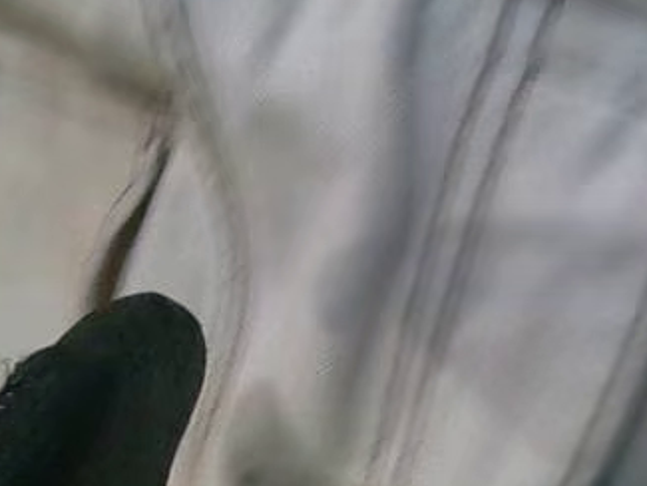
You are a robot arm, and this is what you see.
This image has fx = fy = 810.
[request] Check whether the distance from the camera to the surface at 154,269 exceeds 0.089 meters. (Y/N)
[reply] Y
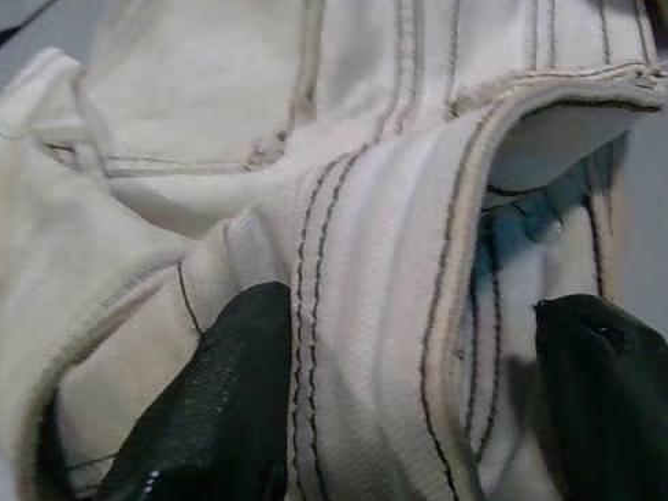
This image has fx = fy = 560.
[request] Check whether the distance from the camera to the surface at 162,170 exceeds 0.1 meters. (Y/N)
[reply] Y
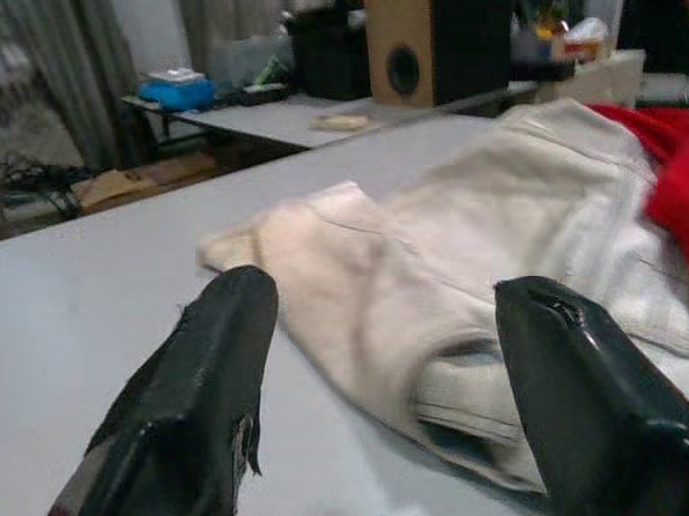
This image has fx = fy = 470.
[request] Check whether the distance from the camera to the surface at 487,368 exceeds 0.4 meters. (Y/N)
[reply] N
